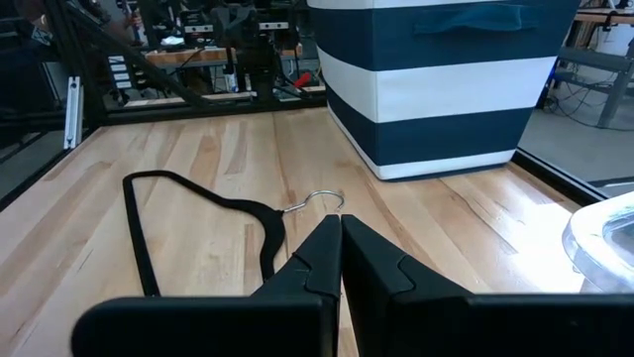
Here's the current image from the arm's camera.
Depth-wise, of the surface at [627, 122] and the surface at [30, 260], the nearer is the surface at [30, 260].
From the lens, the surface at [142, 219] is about 39.4 centimetres away.
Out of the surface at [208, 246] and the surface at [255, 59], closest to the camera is the surface at [208, 246].
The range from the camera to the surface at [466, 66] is 38.3 centimetres.
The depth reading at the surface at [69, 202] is 43.2 centimetres.
